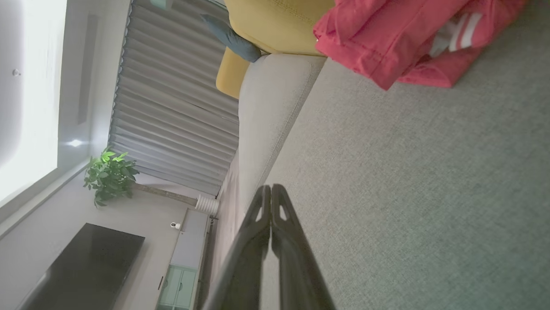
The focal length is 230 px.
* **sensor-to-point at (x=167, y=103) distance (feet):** 12.2
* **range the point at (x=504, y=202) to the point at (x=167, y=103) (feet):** 13.7
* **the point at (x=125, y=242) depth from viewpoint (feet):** 8.7
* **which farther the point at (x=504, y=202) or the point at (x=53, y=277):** point at (x=53, y=277)
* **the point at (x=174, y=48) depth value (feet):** 11.3
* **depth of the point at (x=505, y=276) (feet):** 0.3
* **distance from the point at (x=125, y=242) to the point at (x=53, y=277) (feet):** 2.5
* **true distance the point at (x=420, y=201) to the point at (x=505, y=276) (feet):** 0.2
